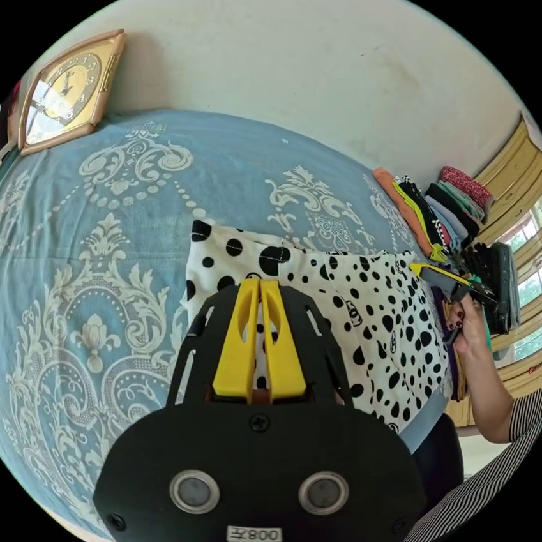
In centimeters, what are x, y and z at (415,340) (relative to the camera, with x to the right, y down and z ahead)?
(41.2, 18.3, 38.6)

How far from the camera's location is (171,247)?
10.58 inches

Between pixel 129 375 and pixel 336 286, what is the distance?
38.4cm

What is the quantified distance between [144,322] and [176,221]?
7.26 inches

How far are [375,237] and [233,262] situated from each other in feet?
1.662

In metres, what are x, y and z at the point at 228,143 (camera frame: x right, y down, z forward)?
(-0.126, -0.400, 0.473)

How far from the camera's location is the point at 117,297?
0.200 meters

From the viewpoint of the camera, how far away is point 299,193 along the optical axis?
474 millimetres

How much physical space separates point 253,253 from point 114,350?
0.824 feet

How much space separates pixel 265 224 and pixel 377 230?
0.447 m

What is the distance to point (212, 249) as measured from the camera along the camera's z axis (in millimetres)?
236

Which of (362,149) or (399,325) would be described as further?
(362,149)

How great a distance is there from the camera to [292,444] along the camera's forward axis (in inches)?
1.46

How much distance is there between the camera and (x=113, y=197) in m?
0.264

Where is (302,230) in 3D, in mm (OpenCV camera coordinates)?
(73, -93, 405)

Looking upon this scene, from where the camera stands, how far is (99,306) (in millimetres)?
182

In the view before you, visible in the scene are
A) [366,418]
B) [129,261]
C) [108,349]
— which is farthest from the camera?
[129,261]

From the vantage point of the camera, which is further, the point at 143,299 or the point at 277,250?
the point at 277,250

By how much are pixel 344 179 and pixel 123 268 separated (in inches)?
30.79

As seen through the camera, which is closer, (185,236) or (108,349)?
(108,349)

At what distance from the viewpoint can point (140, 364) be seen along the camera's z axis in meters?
0.175

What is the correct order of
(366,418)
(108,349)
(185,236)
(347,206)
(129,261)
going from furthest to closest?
(347,206) → (185,236) → (129,261) → (108,349) → (366,418)

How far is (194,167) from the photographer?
375 millimetres
